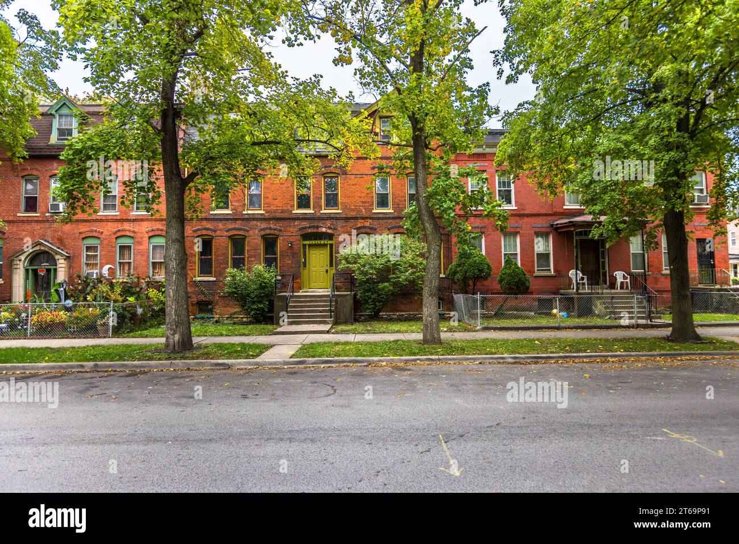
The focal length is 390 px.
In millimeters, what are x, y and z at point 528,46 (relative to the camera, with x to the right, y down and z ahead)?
(4793, -6784, 11680)

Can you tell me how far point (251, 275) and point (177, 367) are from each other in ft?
28.4

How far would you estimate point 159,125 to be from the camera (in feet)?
58.1

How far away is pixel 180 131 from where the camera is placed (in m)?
20.6

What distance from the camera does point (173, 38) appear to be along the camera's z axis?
28.5 feet

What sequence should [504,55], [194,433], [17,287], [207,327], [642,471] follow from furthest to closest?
[17,287]
[207,327]
[504,55]
[194,433]
[642,471]

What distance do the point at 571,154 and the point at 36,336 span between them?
1835 centimetres

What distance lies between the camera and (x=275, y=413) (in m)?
5.61

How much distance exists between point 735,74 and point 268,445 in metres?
12.1

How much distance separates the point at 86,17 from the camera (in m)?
7.99

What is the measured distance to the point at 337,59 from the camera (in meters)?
10.6

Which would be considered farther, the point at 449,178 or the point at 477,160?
the point at 477,160

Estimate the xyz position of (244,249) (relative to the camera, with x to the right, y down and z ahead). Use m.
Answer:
(-6.34, -1.12, 19.64)

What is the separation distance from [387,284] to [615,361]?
30.9ft

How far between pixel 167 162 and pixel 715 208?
15608 mm

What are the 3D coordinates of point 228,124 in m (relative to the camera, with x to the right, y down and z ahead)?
(-3.92, -4.11, 10.81)

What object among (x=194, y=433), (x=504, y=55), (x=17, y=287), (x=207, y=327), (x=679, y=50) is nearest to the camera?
(x=194, y=433)

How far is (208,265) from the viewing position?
64.0ft

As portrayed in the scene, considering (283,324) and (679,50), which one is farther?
(283,324)

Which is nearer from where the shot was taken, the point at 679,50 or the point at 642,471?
the point at 642,471

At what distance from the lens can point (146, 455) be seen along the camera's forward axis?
414 cm

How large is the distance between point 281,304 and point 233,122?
8.02m

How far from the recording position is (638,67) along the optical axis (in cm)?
940
